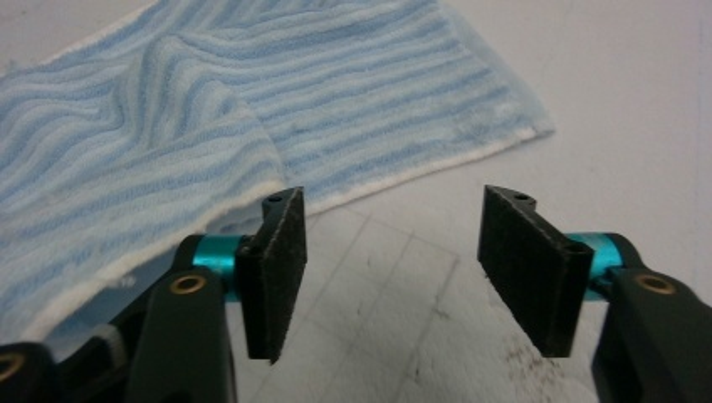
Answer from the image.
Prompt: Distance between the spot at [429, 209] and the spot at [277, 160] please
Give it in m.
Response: 0.074 meters

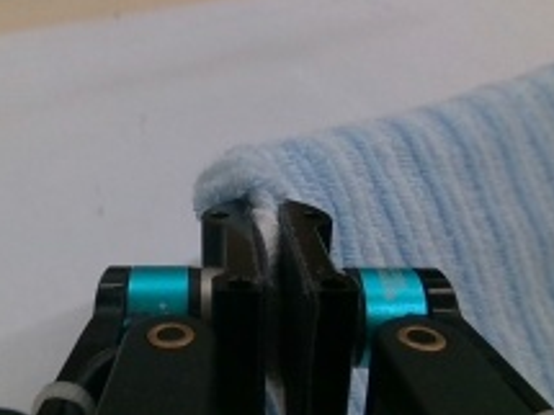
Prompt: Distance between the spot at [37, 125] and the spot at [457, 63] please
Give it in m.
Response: 0.266 meters

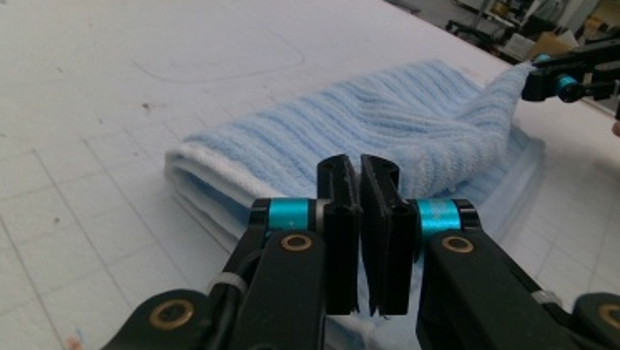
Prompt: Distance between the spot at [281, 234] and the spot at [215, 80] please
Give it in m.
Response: 0.203 meters

